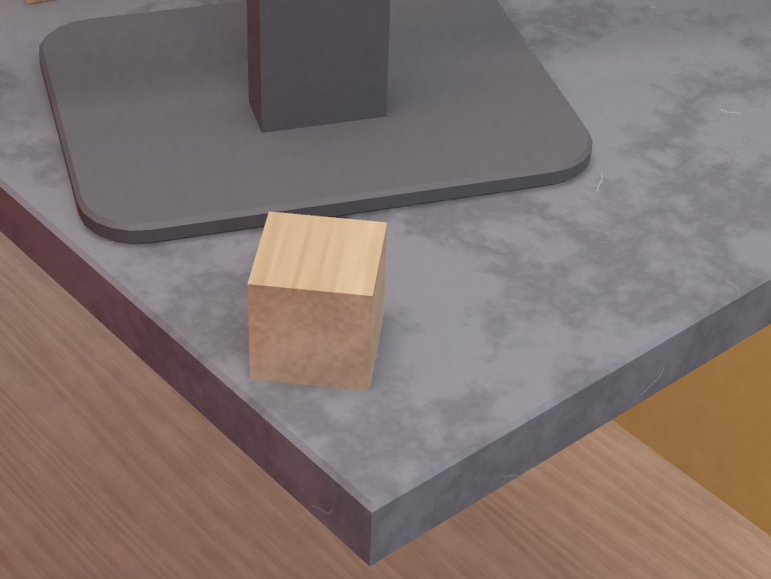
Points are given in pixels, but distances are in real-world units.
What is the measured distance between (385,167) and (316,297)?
0.433 feet

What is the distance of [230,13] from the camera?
815 mm

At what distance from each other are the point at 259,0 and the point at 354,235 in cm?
12.8

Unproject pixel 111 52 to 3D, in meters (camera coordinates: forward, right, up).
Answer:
(0.784, -0.124, 0.107)

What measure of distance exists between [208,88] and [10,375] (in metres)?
1.160

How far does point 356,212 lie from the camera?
70.6 centimetres

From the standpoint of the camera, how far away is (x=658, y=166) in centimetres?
74.2

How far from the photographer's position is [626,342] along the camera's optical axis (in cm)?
64.9

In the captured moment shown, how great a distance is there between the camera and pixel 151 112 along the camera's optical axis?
745mm

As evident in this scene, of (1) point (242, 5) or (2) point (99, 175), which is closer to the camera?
(2) point (99, 175)

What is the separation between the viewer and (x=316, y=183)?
2.319ft

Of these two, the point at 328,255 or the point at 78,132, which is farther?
the point at 78,132

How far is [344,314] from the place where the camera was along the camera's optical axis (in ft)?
1.976

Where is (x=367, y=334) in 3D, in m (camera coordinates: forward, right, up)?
(0.607, -0.006, -0.016)

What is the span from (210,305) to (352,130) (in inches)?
4.75

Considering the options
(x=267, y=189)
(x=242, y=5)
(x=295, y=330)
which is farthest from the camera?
(x=242, y=5)

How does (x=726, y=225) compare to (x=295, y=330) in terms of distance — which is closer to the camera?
(x=295, y=330)

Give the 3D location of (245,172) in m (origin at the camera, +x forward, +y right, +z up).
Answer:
(0.712, -0.058, 0.048)

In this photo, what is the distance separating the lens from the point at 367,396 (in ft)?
2.035

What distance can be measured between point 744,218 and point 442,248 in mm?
128

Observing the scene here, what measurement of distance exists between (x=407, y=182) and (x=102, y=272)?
130 mm

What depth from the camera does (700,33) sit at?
83.3 cm

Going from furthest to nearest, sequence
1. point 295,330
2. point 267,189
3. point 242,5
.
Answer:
point 242,5, point 267,189, point 295,330
